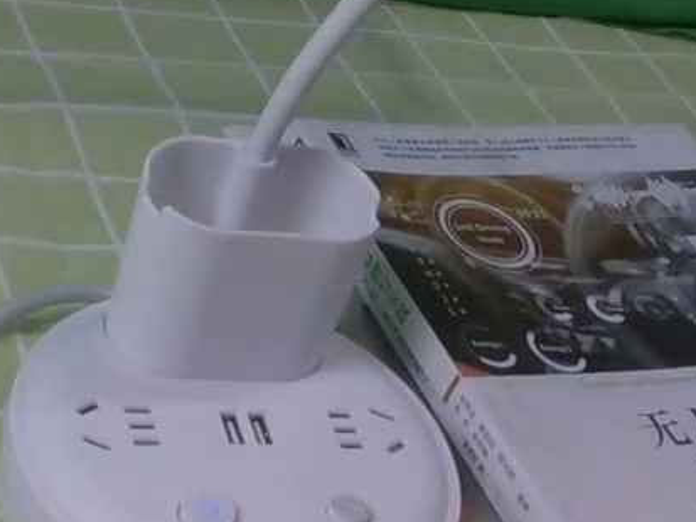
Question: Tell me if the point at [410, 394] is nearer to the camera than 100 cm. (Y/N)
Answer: Y

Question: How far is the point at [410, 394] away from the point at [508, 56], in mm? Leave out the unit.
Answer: 309

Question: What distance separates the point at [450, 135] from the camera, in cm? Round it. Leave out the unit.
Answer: 59

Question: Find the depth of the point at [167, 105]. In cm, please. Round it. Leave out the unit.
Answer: 61

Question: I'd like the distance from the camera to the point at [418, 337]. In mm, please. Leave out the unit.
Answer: 488

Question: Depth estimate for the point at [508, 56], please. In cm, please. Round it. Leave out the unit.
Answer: 74

